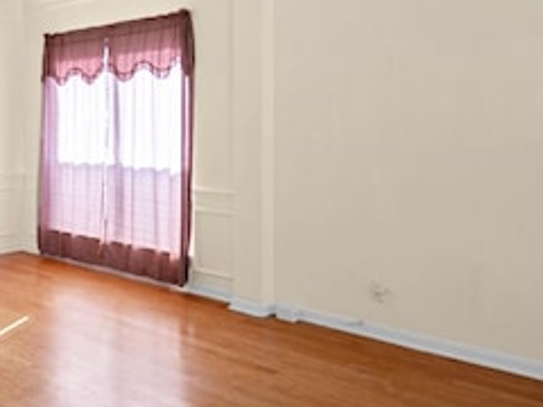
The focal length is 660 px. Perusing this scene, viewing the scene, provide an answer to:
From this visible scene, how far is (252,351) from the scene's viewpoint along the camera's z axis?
164 inches

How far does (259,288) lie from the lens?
16.3 feet

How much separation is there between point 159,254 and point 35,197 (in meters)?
2.11

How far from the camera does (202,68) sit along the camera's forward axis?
5363mm

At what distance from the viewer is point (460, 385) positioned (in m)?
3.80

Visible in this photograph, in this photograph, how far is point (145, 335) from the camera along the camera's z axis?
4393 mm

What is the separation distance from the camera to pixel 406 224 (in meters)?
4.37

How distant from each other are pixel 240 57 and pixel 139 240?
77.6 inches

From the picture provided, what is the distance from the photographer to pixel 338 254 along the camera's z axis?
4688 mm

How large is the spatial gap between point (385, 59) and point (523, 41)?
2.74 feet

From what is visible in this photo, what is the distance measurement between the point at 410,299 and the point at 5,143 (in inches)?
186

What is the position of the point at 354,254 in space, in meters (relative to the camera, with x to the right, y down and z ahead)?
(0.53, 0.34, 4.61)

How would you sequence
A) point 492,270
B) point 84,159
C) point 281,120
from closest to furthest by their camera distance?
point 492,270, point 281,120, point 84,159

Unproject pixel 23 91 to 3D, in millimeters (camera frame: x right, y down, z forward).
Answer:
(-2765, -1246, 6996)

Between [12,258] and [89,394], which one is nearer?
[89,394]

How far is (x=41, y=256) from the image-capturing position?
6.82 meters

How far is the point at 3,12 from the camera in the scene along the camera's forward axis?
263 inches

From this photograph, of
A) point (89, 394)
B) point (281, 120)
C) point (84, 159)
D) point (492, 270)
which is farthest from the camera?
point (84, 159)

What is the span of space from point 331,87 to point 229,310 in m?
1.83

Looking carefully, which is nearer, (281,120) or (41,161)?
(281,120)

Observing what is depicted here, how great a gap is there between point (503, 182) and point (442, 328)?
978mm

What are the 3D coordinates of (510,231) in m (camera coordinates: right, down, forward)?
(1.34, 0.15, 4.01)

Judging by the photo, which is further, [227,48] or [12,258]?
[12,258]
